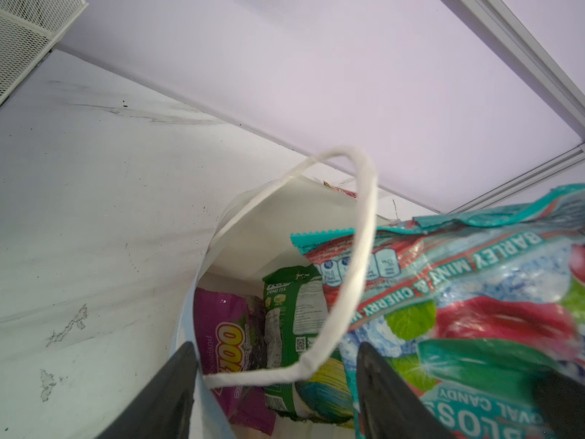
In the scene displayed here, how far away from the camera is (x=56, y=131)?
35.1cm

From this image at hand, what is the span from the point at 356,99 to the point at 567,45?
369 millimetres

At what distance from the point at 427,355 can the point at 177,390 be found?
10.1cm

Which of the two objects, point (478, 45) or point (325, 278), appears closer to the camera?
point (325, 278)

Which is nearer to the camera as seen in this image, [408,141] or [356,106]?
[356,106]

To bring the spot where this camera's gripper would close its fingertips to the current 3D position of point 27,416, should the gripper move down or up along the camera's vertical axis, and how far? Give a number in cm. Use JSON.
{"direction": "down", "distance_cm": 13.2}

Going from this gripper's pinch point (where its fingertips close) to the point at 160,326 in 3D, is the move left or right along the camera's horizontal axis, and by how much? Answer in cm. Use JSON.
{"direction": "left", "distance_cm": 16.9}

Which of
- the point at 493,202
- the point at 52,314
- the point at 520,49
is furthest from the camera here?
the point at 493,202

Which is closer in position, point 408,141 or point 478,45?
point 478,45

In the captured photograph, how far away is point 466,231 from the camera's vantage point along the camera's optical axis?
0.350 feet

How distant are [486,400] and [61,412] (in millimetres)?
364

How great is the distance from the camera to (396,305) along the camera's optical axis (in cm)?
11.3

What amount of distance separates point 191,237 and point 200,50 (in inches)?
13.08

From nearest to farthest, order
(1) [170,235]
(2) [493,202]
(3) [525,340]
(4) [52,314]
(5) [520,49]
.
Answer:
1. (3) [525,340]
2. (4) [52,314]
3. (1) [170,235]
4. (5) [520,49]
5. (2) [493,202]

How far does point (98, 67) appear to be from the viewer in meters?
0.432

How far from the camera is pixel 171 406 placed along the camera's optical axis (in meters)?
0.071

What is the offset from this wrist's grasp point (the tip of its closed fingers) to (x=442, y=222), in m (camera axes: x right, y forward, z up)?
(0.070, 0.014, 0.048)

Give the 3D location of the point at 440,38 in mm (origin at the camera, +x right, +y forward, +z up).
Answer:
(265, 453, 303)

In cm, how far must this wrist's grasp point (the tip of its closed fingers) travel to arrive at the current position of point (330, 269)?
4.7

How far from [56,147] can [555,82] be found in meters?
0.894

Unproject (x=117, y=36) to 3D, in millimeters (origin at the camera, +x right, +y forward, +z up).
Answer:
(-319, 428, 312)

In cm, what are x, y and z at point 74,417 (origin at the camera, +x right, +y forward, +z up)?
(-22.7, 24.6, -19.3)

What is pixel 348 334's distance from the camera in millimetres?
120

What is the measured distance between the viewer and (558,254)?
0.303 ft

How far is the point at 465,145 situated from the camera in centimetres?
66.2

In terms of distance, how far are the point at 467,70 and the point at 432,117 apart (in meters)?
0.106

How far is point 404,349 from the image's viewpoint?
113 mm
